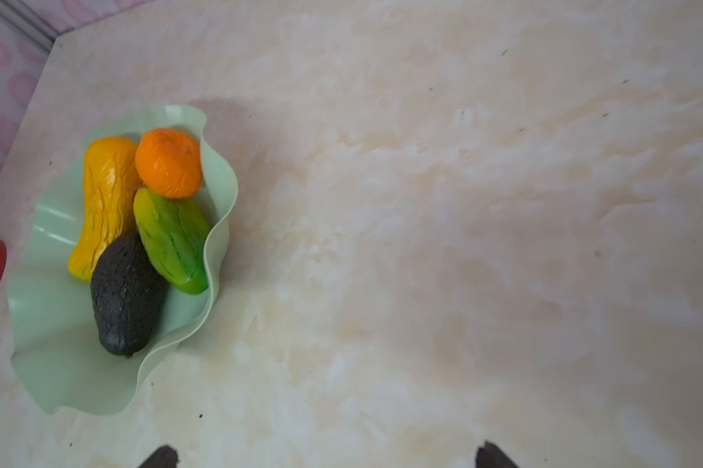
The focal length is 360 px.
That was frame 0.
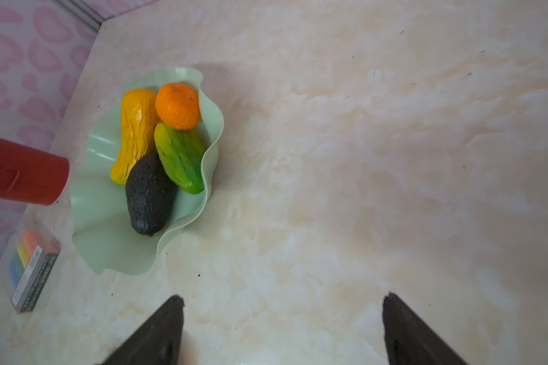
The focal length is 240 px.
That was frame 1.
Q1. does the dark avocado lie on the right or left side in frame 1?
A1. left

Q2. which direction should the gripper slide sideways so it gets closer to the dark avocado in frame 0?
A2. left

